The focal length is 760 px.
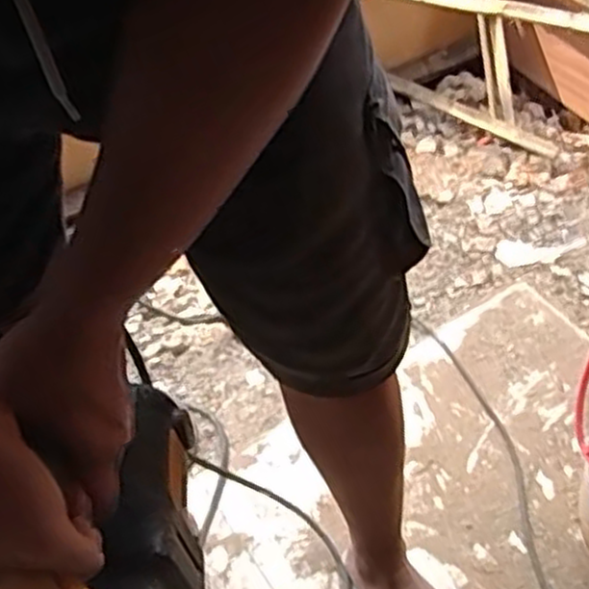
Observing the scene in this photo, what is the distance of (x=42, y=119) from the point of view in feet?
1.640

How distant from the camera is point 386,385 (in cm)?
73.3

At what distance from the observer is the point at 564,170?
4.968 ft

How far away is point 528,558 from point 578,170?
0.872 metres

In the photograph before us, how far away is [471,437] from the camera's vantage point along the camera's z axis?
1.063 meters

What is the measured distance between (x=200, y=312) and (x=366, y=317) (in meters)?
0.790

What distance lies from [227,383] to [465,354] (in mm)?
382

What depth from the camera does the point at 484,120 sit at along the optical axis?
1652 millimetres

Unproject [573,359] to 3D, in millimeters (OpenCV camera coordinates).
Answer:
(432, 99, 1135)

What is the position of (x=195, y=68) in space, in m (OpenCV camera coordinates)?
(-0.040, -0.095, 0.361)

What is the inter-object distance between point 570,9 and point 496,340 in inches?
26.44

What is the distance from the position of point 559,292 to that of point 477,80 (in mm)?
670

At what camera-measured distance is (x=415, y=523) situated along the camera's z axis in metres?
0.991

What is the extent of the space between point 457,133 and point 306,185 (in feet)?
3.898

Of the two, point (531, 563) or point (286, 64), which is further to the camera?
point (531, 563)

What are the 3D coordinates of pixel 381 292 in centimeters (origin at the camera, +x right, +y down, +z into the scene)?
(7.0, -0.1, 60.3)

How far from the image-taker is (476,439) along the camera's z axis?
105.9 centimetres

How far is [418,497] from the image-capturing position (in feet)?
3.345

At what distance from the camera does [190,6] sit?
1.148ft
